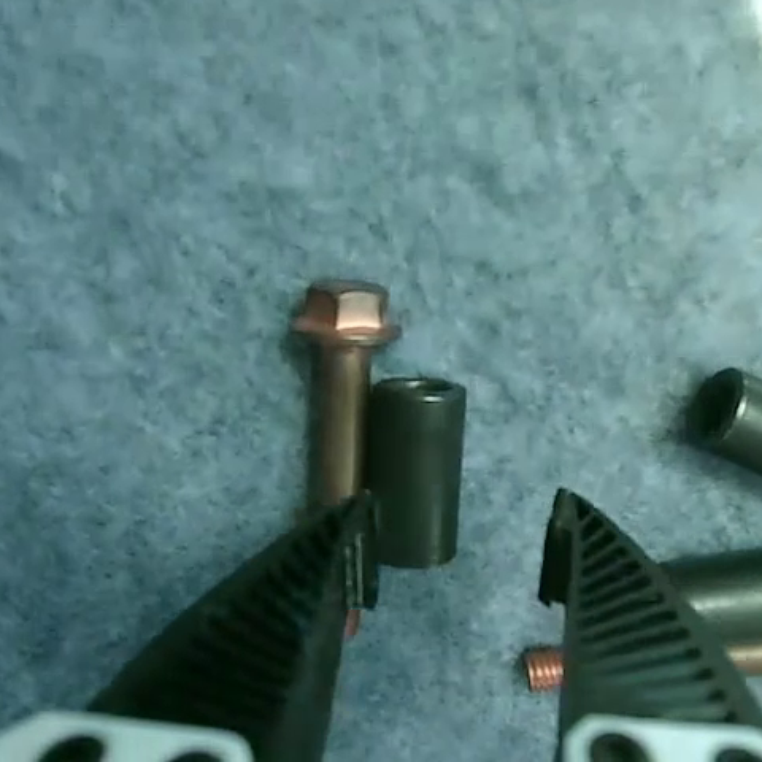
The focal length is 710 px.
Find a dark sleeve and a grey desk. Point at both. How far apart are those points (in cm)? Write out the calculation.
Dark sleeve: at (416, 469), depth ≈ 13.4 cm
Grey desk: at (100, 191), depth ≈ 13.6 cm
Offset in the image plane ≈ 8.0 cm
Depth offset = 13.6 − 13.4 = 0.2 cm
Distance = √(offset in the image plane² + depth offset²) = √(8.0² + 0.2²) = 8.0 cm
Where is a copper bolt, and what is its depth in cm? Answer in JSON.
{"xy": [342, 397], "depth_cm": 13.7}
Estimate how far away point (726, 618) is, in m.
0.143
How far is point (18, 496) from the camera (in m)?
0.148
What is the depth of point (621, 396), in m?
0.147
